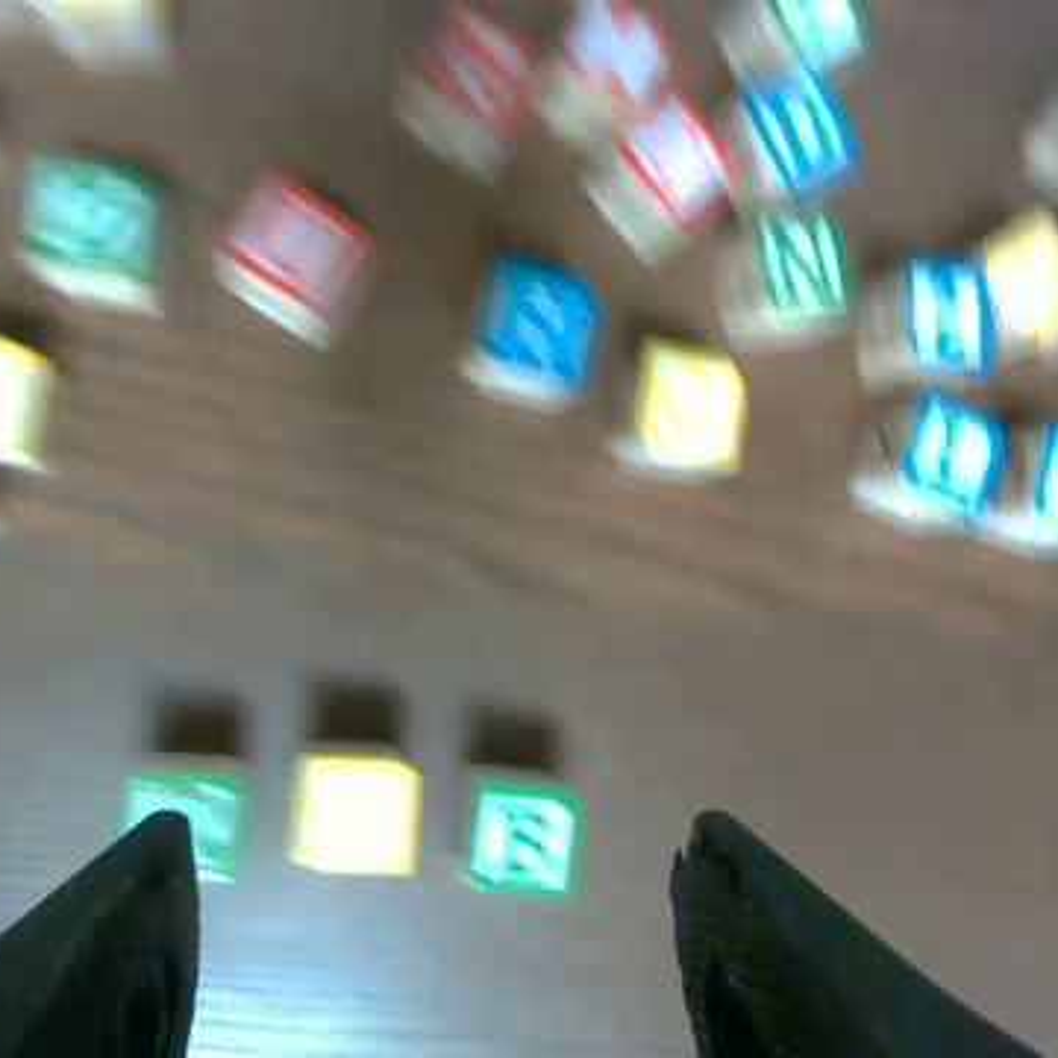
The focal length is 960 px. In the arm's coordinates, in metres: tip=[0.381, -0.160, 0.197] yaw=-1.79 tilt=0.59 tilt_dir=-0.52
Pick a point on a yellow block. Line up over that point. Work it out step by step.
Yellow block: pixel (354, 792)
Where the gripper would land: (299, 704)
Gap right in the image ~ 0.014 m
Gap up in the image ~ -0.021 m
Image right, in the arm's axes = (cos(yaw), sin(yaw)) = (cos(-1.79), sin(-1.79)) = (-0.217, -0.976)
Image up, in the arm's axes = (-sin(yaw), cos(yaw)) = (0.976, -0.217)
Move = gap right * image right + gap up * image up = 0.014 * (-0.217, -0.976) + (-0.021) * (0.976, -0.217) = (-0.024, -0.009) m
Goal = tip + move = (0.381, -0.160) + (-0.024, -0.009) = (0.357, -0.169) m
Length of the move = sqrt((-0.024)**2 + (-0.009)**2) = 0.026 m
Already lined up (within 0.02 m)? 0.026 >= 0.02, so no
